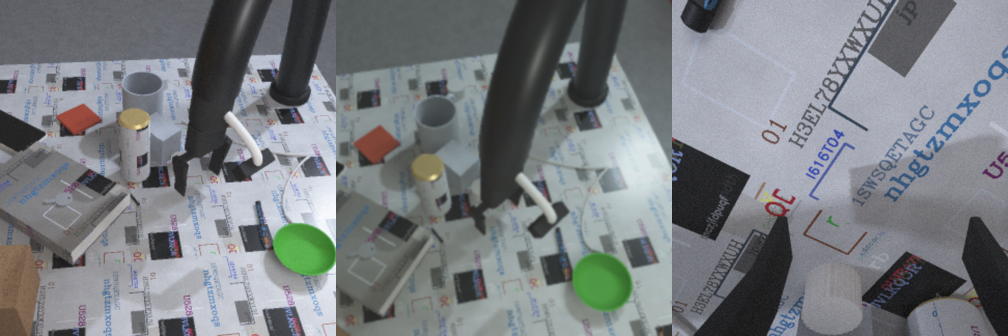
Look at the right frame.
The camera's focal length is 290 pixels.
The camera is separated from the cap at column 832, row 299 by 16.4 cm.
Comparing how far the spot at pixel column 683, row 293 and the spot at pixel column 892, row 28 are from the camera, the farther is the spot at pixel column 683, row 293.
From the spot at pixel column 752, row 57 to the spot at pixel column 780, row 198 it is 7.2 cm.
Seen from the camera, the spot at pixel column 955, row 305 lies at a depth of 18.7 cm.
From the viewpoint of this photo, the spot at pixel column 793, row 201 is 16.2 cm away.
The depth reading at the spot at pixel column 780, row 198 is 16.1 cm.
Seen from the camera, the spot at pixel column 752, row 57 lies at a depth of 12.6 cm.
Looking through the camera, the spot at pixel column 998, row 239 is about 17.2 cm away.
